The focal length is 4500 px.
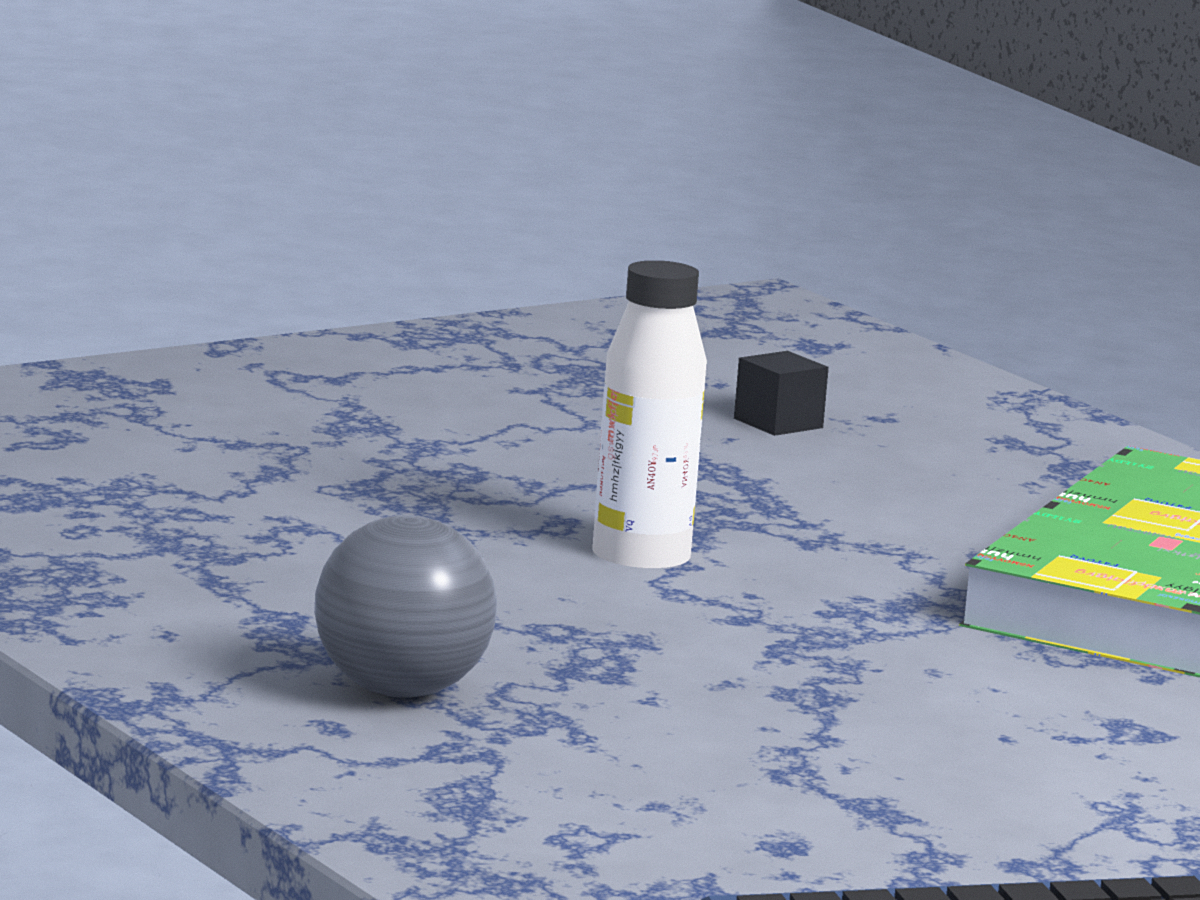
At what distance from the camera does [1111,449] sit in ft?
6.99

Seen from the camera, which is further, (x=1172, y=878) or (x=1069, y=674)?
(x=1069, y=674)

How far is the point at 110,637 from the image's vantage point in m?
1.78

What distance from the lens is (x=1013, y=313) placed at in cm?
510.5

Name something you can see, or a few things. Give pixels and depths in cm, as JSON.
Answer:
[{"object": "ball", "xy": [405, 606], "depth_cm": 169.7}, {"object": "cube", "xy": [781, 393], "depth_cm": 210.8}]

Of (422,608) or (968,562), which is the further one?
(968,562)

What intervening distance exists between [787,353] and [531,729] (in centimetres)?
46.7

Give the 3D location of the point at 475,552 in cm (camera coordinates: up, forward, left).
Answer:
(-3.9, 172.5, 4.8)

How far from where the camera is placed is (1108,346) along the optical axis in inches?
196.74

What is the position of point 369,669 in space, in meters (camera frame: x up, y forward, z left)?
(-0.083, 1.709, 0.087)

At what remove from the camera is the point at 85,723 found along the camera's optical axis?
5.575 feet

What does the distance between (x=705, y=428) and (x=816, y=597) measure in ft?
0.79

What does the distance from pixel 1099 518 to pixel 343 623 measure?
386 millimetres

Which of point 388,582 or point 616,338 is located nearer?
point 388,582

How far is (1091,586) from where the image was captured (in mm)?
1841

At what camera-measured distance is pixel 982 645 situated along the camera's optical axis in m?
1.84

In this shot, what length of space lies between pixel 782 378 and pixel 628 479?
222 millimetres

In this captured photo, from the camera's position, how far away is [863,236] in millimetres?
5402
